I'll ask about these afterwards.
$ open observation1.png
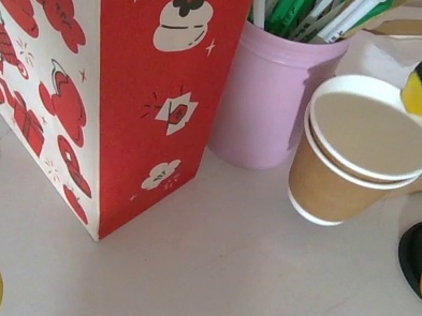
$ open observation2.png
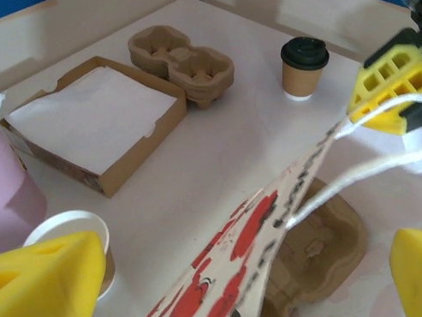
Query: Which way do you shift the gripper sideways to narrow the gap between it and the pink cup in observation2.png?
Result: Left.
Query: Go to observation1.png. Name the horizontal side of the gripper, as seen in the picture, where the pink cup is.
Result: Right.
